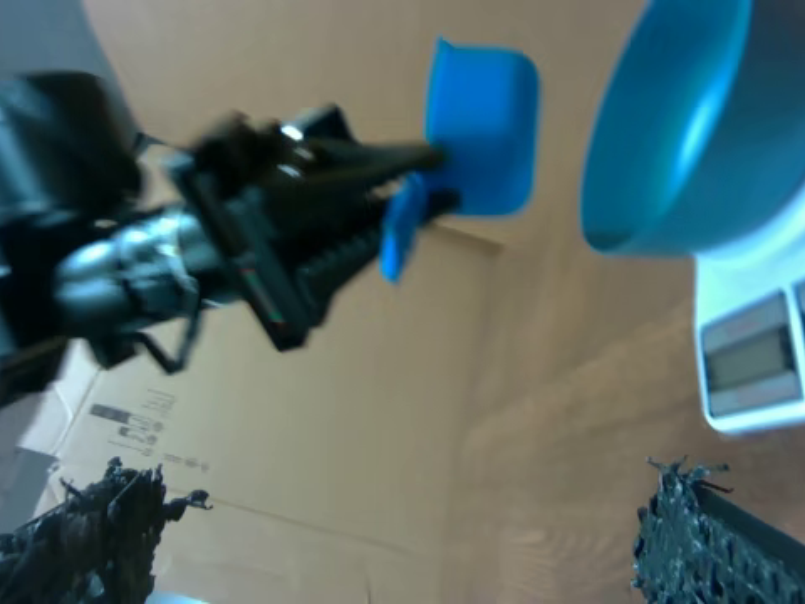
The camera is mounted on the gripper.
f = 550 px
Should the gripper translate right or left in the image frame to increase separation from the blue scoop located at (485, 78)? left
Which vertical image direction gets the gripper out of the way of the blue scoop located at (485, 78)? down
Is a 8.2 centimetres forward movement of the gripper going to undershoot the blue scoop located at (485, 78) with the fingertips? yep
